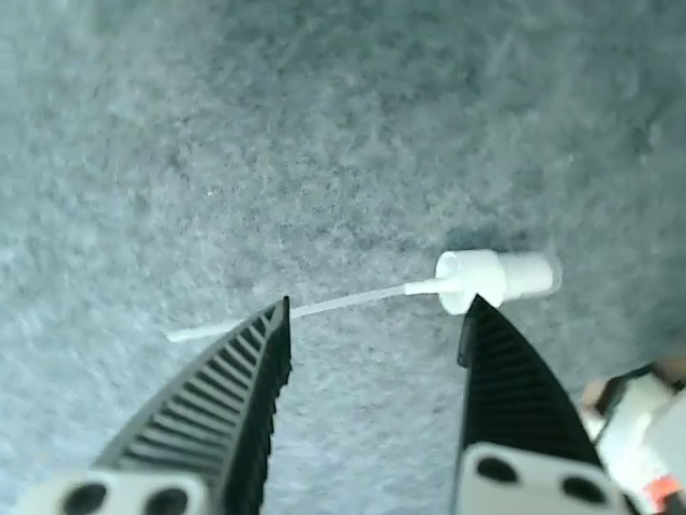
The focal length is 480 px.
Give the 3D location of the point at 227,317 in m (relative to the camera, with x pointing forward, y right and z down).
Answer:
(0.190, -0.045, 0.022)

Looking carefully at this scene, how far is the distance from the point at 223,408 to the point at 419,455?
0.162 m

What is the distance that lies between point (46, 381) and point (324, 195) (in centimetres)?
13.7

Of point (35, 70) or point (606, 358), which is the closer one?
point (35, 70)

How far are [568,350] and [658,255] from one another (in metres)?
0.052

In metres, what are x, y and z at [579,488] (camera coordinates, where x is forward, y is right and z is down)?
(0.073, 0.036, 0.034)

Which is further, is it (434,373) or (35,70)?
(434,373)

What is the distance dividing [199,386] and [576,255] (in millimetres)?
153

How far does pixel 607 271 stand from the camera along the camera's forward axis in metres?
0.193

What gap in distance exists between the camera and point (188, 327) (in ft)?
0.626

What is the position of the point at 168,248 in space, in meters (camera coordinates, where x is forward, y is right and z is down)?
(0.176, -0.063, -0.005)

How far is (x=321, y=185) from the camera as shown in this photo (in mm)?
170

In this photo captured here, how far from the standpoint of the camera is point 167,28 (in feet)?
0.478

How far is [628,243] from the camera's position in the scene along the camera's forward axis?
0.188 m

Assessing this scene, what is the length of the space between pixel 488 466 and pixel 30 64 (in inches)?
6.52

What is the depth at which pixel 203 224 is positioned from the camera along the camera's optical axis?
17.3 centimetres

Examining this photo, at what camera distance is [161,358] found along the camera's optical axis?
19.6 cm

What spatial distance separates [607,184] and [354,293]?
10.1 cm

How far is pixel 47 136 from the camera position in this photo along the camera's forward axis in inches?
6.16

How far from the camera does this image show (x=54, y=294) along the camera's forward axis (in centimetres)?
18.1
